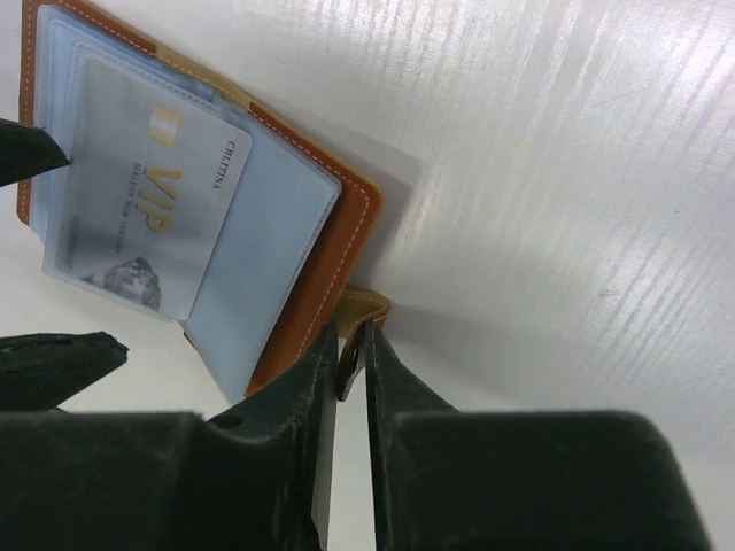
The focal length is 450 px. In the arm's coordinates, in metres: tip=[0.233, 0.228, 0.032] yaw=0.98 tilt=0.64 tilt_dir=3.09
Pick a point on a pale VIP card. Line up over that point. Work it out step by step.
Pale VIP card: at (156, 167)
Going straight down, the gripper lands at: (352, 337)
Offset right in the picture ≈ -0.065 m
Offset up in the picture ≈ 0.054 m
Picture right, in the arm's axes = (cos(yaw), sin(yaw)) = (cos(0.98), sin(0.98)) = (0.557, 0.830)
Picture up, in the arm's axes = (-sin(yaw), cos(yaw)) = (-0.830, 0.557)
Move = offset right * picture right + offset up * picture up = -0.065 * (0.557, 0.830) + 0.054 * (-0.830, 0.557) = (-0.081, -0.024) m
Goal = tip + move = (0.233, 0.228) + (-0.081, -0.024) = (0.152, 0.204) m
Length of the move = sqrt((-0.081)^2 + (-0.024)^2) = 0.084 m
Lined up before moving (within 0.02 m)? 0.084 >= 0.02, so no
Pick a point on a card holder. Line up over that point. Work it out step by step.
Card holder: at (289, 241)
Going straight down, the gripper lands at: (352, 337)
Offset right in the picture ≈ -0.020 m
Offset up in the picture ≈ 0.031 m
Picture right, in the arm's axes = (cos(yaw), sin(yaw)) = (cos(0.98), sin(0.98)) = (0.557, 0.830)
Picture up, in the arm's axes = (-sin(yaw), cos(yaw)) = (-0.830, 0.557)
Move = offset right * picture right + offset up * picture up = -0.020 * (0.557, 0.830) + 0.031 * (-0.830, 0.557) = (-0.037, 0.001) m
Goal = tip + move = (0.233, 0.228) + (-0.037, 0.001) = (0.196, 0.229) m
Length of the move = sqrt((-0.037)^2 + 0.001^2) = 0.037 m
Lined up before moving (within 0.02 m)? 0.037 >= 0.02, so no
